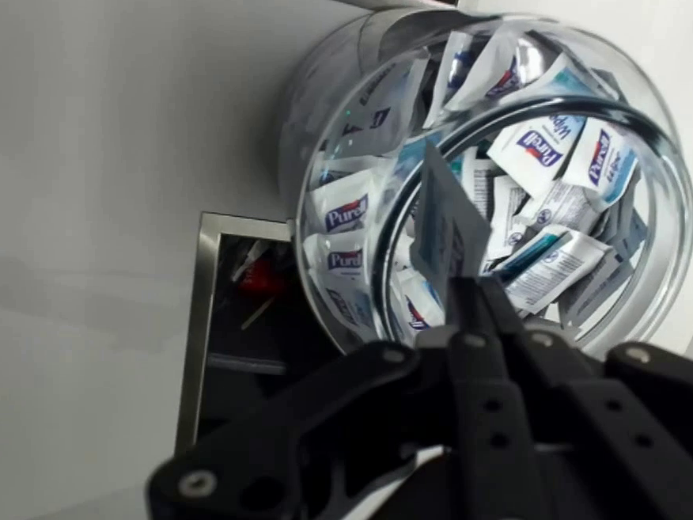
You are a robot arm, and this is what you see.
Find the distance between pixel (323, 151) and the camera. Give it in centimeters. Roughly is fine. Leave out the unit.
31
Tell me how far into the scene pixel (88, 445) sits, measured from the camera. Give it in centimeters. Roughly is fine. Leave out the unit.
56
Okay, how far behind pixel (522, 187) does pixel (573, 7) sit? Give it in centimeters. Roughly is fine. Leave out the unit.
17
